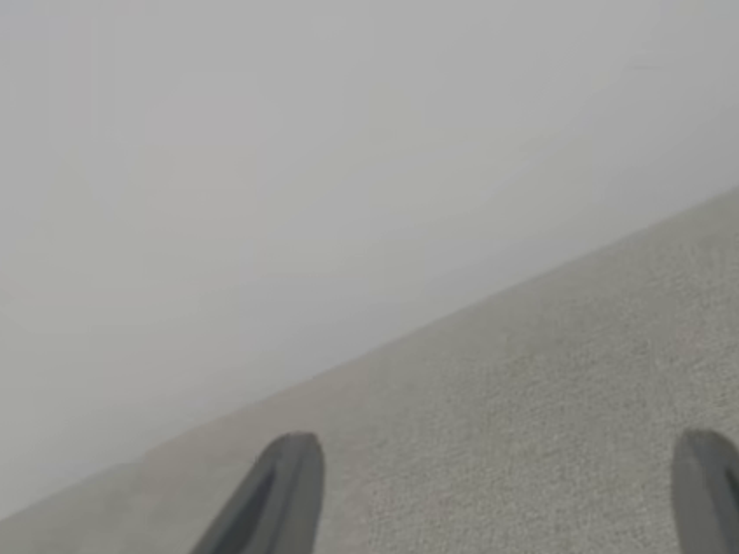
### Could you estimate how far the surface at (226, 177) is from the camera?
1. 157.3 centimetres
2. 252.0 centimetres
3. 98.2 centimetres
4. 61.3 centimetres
4.

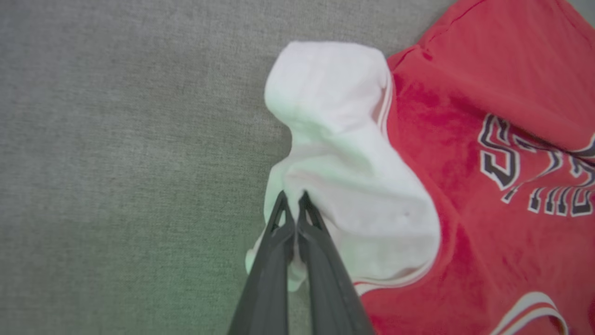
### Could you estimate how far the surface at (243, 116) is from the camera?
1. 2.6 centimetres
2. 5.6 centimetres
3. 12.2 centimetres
3.

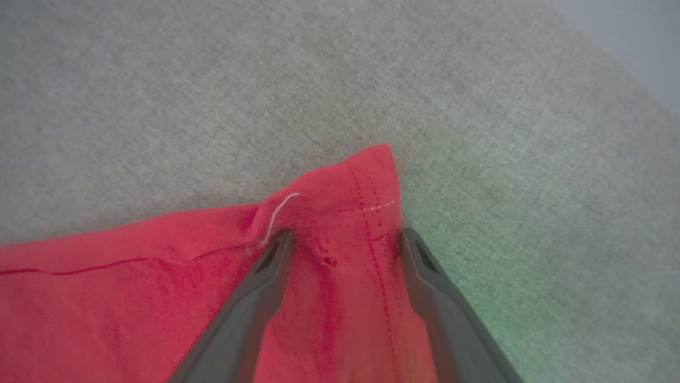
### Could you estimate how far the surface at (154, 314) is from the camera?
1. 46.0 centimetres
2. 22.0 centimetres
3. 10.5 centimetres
3.

